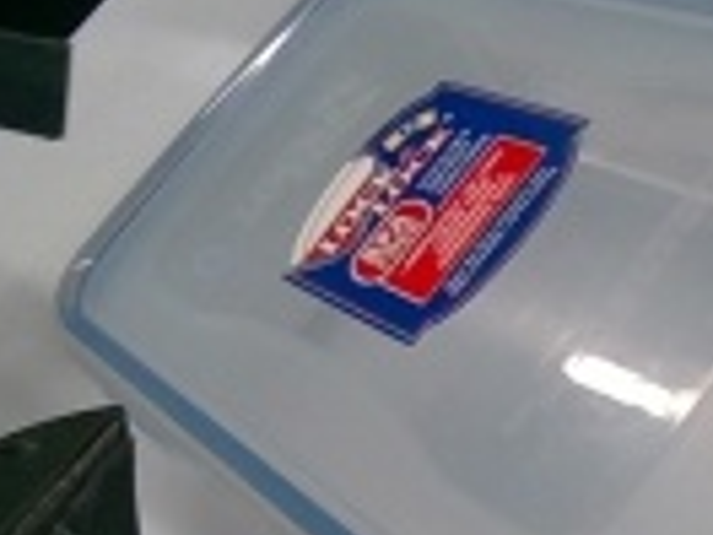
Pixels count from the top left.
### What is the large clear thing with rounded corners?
It is a clear plastic food container or its lid.

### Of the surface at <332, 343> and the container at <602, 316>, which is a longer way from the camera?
the surface at <332, 343>

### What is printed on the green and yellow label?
The label is actually blue, red and white, and its blurry brand name appears to read "Lock & Lock".

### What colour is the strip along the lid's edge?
Blue.

